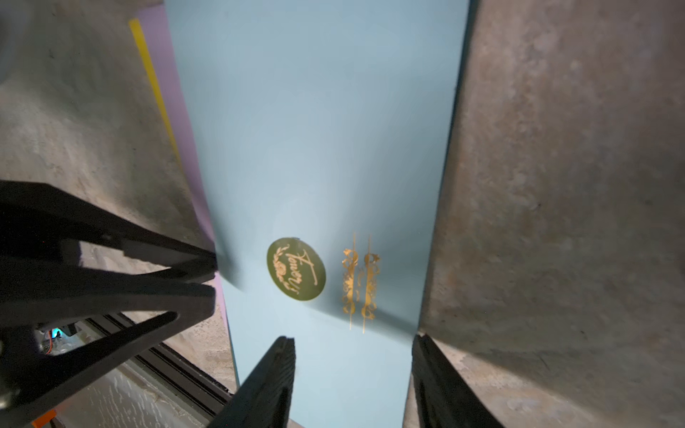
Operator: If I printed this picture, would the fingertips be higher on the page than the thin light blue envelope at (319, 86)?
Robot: No.
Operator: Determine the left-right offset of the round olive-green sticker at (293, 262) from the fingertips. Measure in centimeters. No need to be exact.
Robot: Left 3 centimeters.
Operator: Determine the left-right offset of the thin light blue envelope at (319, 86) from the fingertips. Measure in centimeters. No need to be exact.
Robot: Left 1 centimeter.
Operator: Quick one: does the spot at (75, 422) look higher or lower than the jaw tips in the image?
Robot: The spot at (75, 422) is lower in the image.
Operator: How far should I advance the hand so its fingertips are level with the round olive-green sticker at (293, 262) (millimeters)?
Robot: 31 millimeters.
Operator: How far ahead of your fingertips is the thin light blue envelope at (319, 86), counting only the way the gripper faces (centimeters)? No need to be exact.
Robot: 3 centimeters.
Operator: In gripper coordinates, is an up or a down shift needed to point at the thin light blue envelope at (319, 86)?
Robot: Go up.
